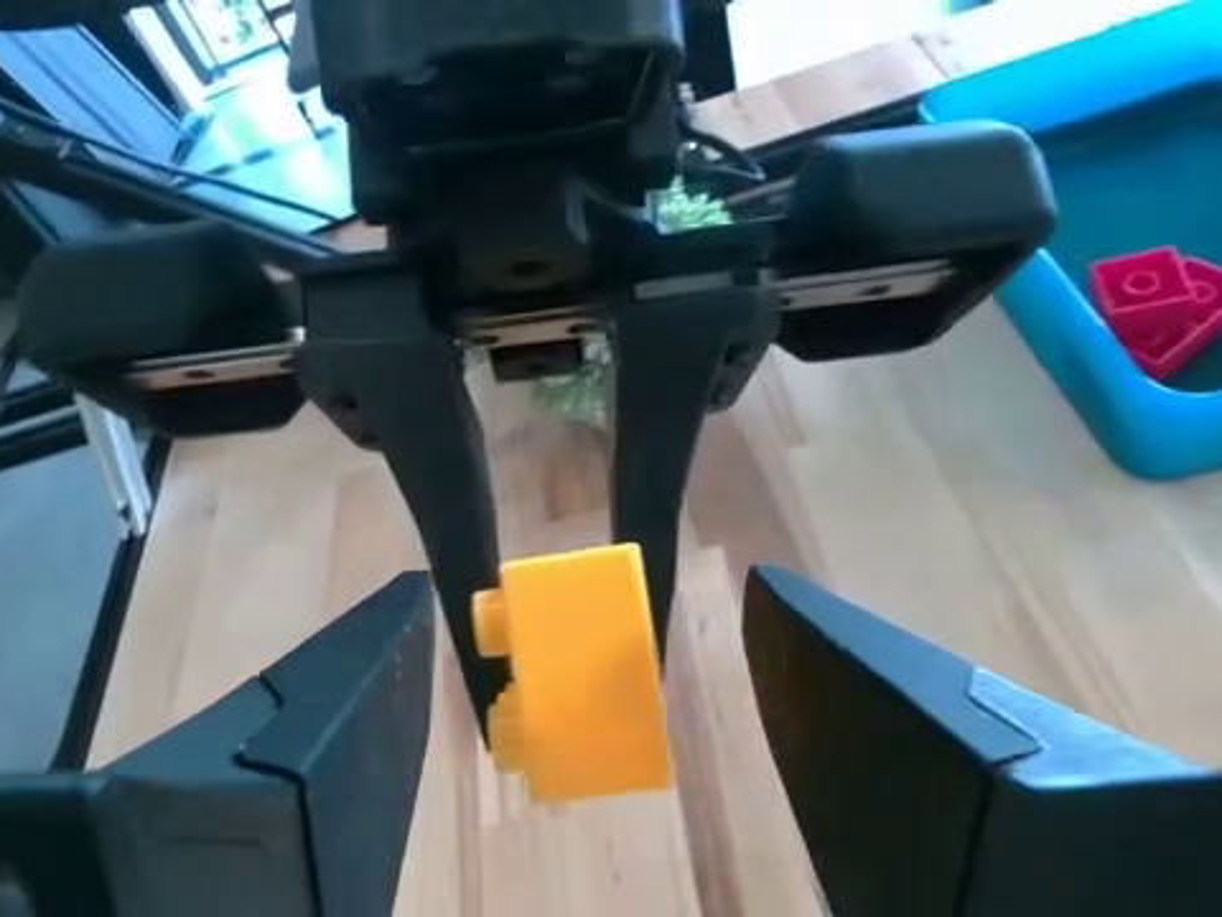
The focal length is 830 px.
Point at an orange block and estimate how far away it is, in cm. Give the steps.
Position in the image: (563, 620)
Endpoints: (555, 555), (586, 795)
Apparent span = √((586 − 555)² + (795 − 555)²) = 242 px
Physical span ≈ 3.3 cm
Distance from the camera = focal length × physical span ÷ apparent span = 830 × 3.3 ÷ 242 = 11.3 cm
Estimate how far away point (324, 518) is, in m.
0.500
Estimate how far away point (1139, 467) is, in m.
0.352
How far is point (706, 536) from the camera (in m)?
0.409
